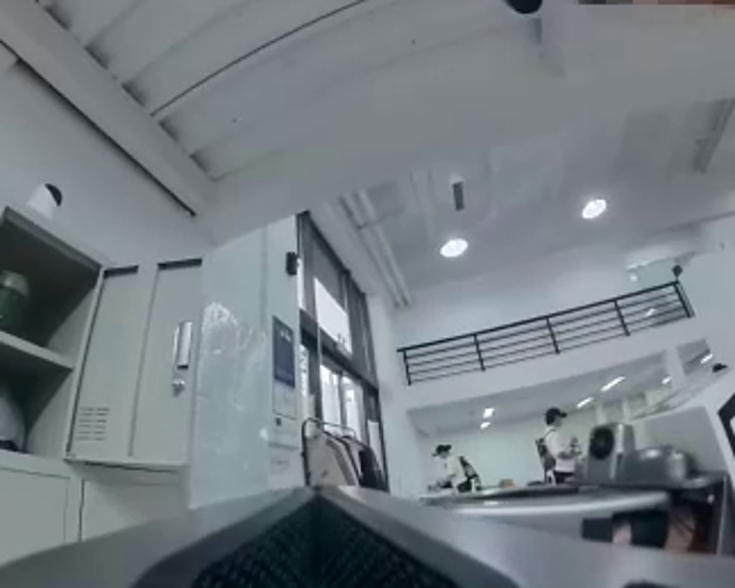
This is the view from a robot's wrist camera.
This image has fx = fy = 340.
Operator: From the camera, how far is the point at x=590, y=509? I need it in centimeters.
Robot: 11.0 centimeters
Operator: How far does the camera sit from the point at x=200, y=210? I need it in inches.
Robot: 65.9 inches
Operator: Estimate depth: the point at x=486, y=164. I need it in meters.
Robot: 4.715 meters
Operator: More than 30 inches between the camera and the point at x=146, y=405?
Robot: No
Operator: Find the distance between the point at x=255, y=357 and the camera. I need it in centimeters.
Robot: 125.7 centimeters
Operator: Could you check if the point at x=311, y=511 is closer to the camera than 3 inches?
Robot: No
